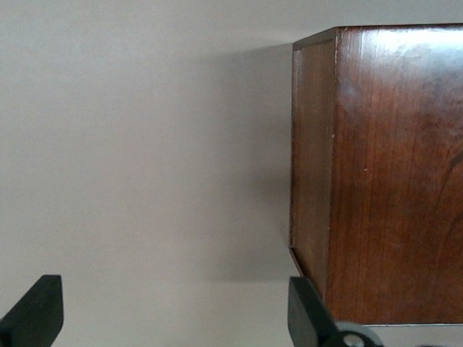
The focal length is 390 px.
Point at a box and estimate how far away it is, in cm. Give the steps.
Position in the image: (414, 178)
Endpoints: (401, 26), (401, 322)
Apparent span = 322 - 26 = 296 px
Real span ~ 33.7 cm
Depth = focal length * real span / apparent span = 390 * 33.7 / 296 = 44.4 cm
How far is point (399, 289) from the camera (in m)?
0.443
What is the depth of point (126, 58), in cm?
61.1
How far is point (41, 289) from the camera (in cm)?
13.4
